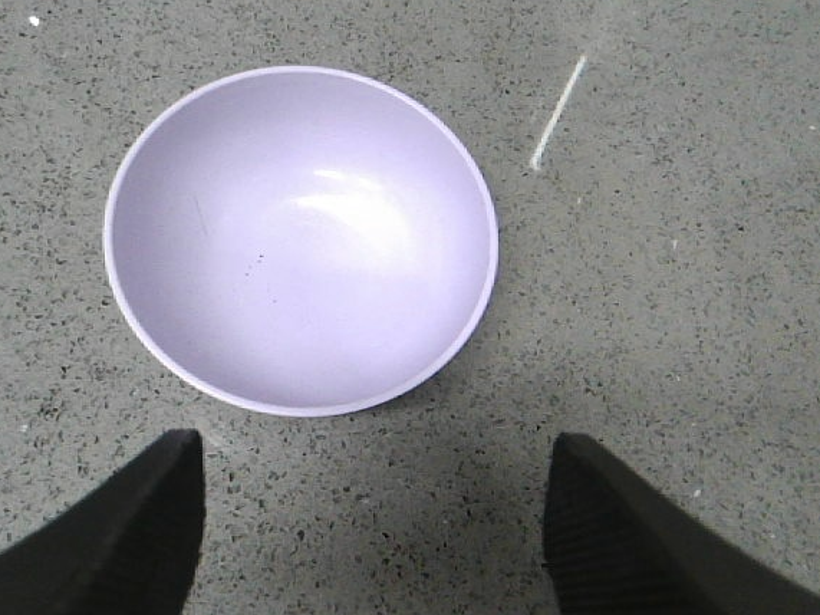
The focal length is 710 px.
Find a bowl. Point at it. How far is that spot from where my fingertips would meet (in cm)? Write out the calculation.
Where the fingertips would meet: pixel (382, 484), depth: about 12.0 cm
Bowl: pixel (300, 222), depth: about 29.5 cm
Forward = object depth - fingertip depth = 29.5 - 12.0 = 17.5 cm
Right of the fingertips: about -3.3 cm
Down from the fingertips: about -6.5 cm
Straight-line distance = sqrt(forward^2 + right^2 + down^2) = sqrt(17.5^2 + (-3.3)^2 + (-6.5)^2) = 19.0 cm
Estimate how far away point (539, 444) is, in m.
0.287
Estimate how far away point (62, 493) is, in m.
0.259
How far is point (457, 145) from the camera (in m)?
0.264
